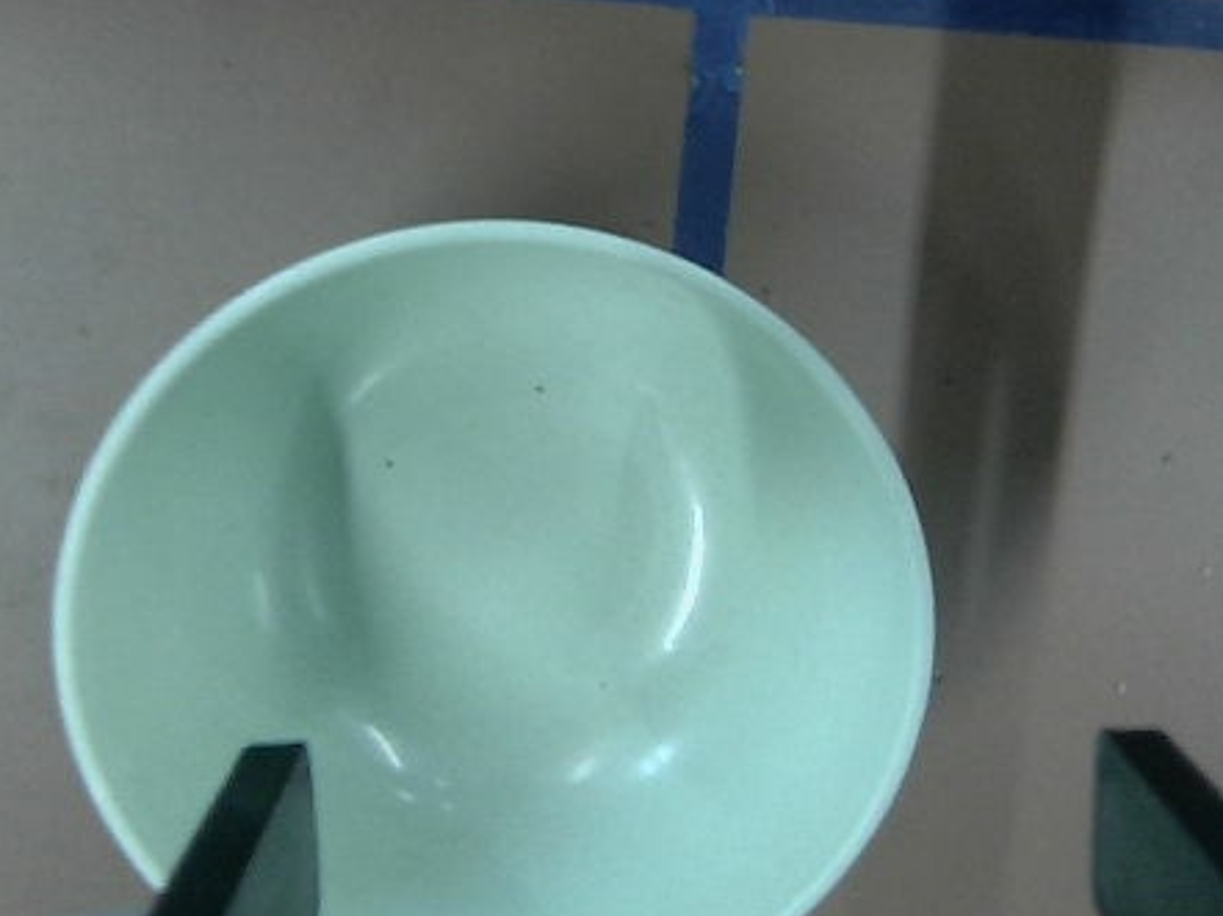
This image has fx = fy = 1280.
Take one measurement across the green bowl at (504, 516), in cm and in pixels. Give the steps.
Physical span ≈ 13.3 cm
Edge pixels: (56, 593), (931, 593)
Span in the image = 931 − 56 = 875 px
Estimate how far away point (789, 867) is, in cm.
21.1
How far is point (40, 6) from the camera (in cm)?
23.0
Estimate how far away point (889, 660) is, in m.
0.202
